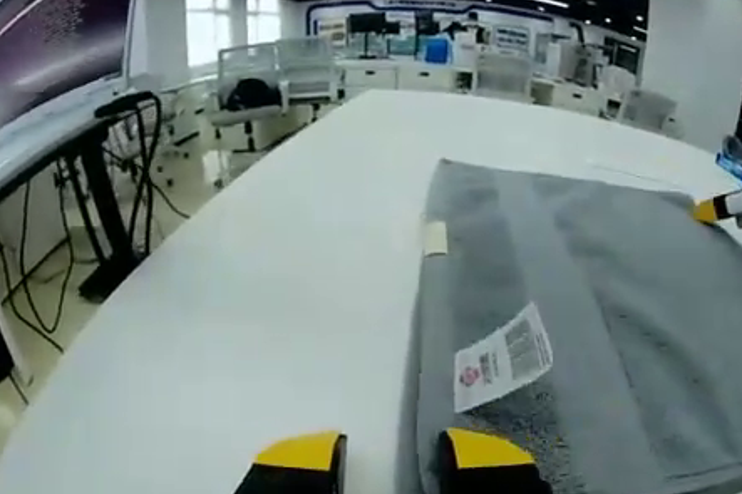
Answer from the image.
**Question:** What's the overall length of the white label located at [503, 357] (centimeters)? Number only.
**Answer:** 4.5

**Question:** Which is the closer of the two, the grey towel located at [620, 319] or the small pale cream tag located at [432, 236]?
**Answer:** grey towel

**Question:** Report the depth value at the plain white table located at [252, 300]. In centimeters, please. Number only.
**Answer:** 19.1

